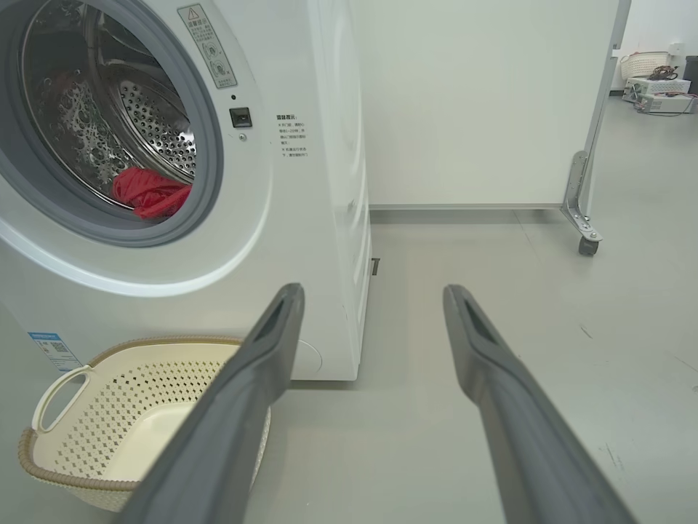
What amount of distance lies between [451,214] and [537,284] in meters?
0.445

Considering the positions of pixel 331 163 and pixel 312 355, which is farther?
pixel 312 355

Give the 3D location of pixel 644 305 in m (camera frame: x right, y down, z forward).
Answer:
(0.652, 0.094, 0.743)

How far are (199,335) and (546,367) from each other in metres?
0.615

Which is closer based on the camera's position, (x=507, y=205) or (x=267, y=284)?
(x=267, y=284)

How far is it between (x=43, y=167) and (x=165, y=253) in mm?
225

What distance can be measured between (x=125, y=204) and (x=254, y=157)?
28.1cm

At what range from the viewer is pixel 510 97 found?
90.3cm

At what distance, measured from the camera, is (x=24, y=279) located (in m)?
0.541

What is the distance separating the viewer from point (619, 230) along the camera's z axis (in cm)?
103.0

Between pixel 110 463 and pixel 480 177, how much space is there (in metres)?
1.042

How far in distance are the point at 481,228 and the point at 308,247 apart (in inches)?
31.39

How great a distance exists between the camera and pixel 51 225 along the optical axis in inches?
20.11

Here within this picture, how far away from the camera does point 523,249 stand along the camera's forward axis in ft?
3.219

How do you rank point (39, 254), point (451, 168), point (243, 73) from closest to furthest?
1. point (243, 73)
2. point (39, 254)
3. point (451, 168)

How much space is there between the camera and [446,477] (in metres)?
0.476

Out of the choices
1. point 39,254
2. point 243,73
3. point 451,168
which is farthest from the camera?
point 451,168

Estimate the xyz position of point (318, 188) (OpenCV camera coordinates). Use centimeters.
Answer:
(-3.7, -8.6, 42.7)

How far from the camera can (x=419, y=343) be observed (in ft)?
2.327

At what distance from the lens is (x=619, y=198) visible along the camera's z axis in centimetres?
120.9

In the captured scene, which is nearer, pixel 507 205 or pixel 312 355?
pixel 312 355

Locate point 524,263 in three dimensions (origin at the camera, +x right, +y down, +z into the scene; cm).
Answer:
(46.3, 0.3, 92.3)

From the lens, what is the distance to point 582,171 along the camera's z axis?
3.204ft
